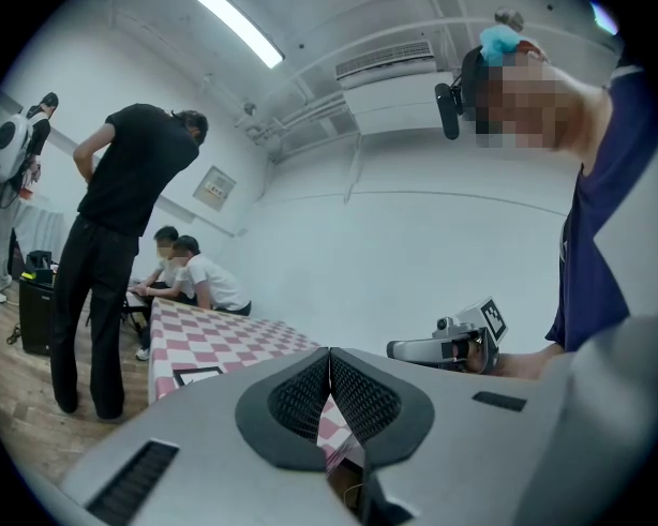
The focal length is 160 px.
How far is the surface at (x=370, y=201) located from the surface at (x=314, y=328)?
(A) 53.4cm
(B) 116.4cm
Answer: (B)
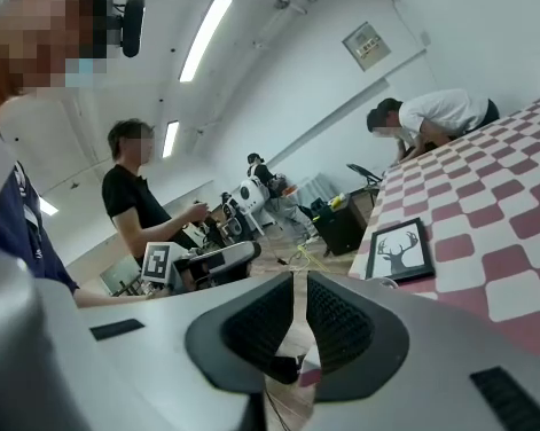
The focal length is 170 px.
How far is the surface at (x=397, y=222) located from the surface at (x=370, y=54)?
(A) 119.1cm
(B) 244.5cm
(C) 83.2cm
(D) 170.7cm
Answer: (B)
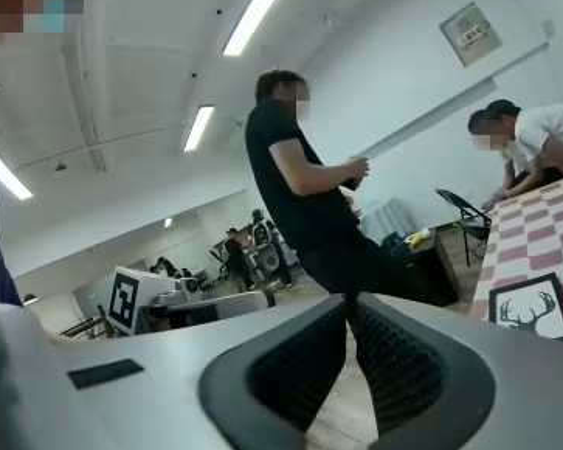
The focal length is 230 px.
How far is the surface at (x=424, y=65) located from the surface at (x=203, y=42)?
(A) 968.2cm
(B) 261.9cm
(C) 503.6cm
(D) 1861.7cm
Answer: (B)
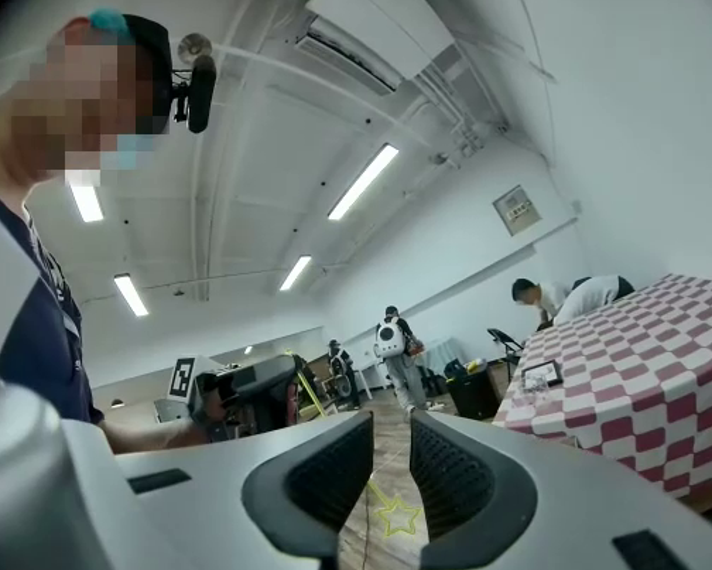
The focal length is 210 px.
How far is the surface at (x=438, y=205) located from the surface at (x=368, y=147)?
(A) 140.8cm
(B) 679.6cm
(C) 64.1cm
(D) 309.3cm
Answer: (A)
